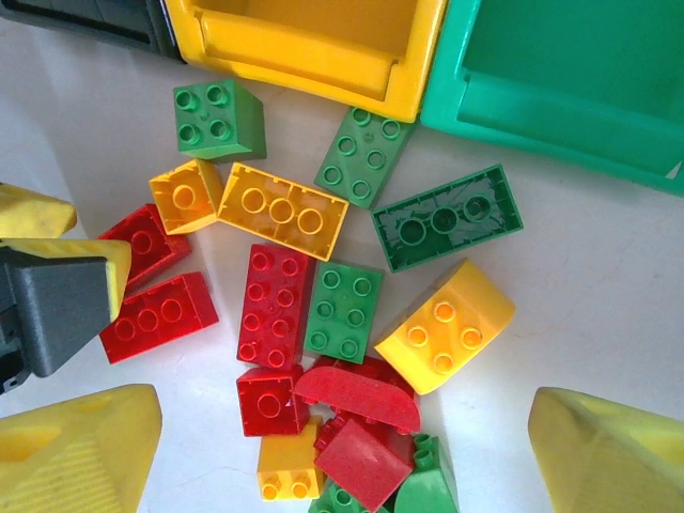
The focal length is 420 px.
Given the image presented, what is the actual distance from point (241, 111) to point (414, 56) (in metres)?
0.09

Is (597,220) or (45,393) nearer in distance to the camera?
(597,220)

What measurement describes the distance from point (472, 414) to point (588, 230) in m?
0.11

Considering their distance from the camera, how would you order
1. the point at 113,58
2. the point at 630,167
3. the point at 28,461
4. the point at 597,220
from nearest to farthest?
the point at 28,461, the point at 630,167, the point at 597,220, the point at 113,58

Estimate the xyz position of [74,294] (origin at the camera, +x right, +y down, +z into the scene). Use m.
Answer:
(-0.114, 0.016, 0.178)

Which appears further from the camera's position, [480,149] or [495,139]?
[480,149]

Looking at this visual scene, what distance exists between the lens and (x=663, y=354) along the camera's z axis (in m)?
0.20

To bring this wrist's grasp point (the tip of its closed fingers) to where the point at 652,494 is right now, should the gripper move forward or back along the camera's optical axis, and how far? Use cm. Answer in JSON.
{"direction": "back", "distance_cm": 3.4}

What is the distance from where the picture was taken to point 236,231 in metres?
0.24

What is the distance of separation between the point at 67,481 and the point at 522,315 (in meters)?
0.20

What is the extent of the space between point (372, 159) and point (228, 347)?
13.6 cm

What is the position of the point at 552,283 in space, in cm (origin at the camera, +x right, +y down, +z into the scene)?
(10.7, 1.4, 21.0)

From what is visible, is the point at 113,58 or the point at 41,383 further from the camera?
the point at 41,383

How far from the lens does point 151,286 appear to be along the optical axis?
252 mm

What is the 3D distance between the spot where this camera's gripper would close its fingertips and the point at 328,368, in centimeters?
11.1

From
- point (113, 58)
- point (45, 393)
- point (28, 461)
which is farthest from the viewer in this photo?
point (45, 393)

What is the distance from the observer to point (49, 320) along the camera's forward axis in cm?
17.3

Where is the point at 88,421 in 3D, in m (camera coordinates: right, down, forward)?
(-0.044, 0.029, 0.073)

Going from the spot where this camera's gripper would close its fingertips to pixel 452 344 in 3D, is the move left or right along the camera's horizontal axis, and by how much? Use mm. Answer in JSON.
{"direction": "right", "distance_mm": 48}

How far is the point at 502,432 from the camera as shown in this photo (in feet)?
0.72

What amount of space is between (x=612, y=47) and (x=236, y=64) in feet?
0.59

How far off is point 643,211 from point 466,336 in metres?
0.11

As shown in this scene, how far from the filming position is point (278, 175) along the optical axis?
0.769ft

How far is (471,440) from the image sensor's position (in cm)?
22.3

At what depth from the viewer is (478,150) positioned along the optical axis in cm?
21.4

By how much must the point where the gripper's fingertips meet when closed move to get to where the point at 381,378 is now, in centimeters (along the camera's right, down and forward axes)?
(1.9, 2.6, 11.0)

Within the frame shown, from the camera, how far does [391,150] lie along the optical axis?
7.97 inches
